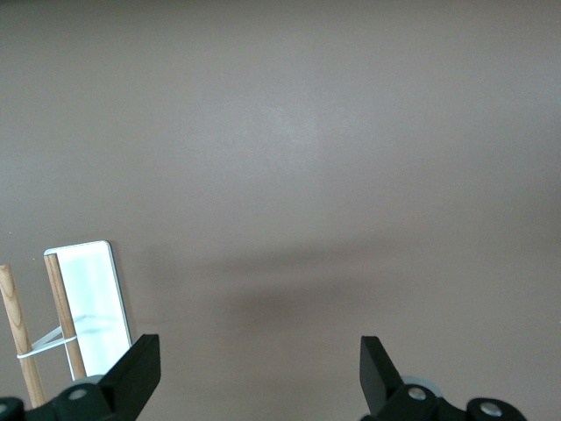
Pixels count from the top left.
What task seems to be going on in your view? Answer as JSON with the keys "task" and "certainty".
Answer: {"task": "unclear; possibly handling or approaching a white rounded panel and two wooden rods with a white band", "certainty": "low"}
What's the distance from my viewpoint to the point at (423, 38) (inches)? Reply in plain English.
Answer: From the lens, the point at (423, 38) is about 19.7 inches away.
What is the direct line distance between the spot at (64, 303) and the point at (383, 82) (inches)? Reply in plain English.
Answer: The distance from the spot at (64, 303) to the point at (383, 82) is 21.5 inches.
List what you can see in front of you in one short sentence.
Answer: I see two wooden rods with a white band, a pale flat panel with rounded corners, two black gripper fingers and a plain grey-brown surface.
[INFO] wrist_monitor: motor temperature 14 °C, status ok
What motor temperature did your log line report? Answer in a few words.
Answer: 14 °C
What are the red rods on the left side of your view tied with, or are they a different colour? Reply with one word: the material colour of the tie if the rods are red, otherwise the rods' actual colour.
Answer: Tan
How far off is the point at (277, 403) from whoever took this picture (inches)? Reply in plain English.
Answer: The point at (277, 403) is at a depth of 22.6 inches.
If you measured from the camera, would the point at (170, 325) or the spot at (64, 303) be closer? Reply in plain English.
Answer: Between the spot at (64, 303) and the point at (170, 325), the nearer to the camera turns out to be the spot at (64, 303).
